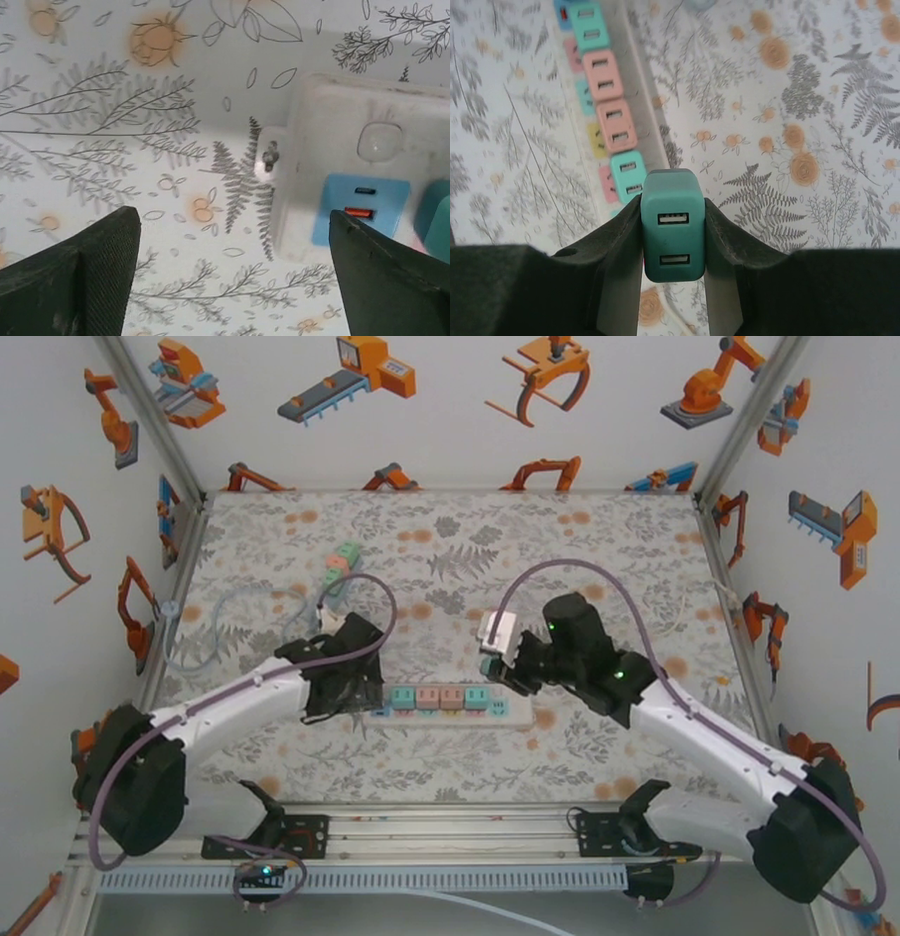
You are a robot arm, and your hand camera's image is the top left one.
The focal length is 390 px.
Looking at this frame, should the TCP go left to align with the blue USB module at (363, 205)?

no

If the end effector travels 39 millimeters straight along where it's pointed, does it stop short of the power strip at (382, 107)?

no

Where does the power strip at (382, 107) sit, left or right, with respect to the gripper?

right

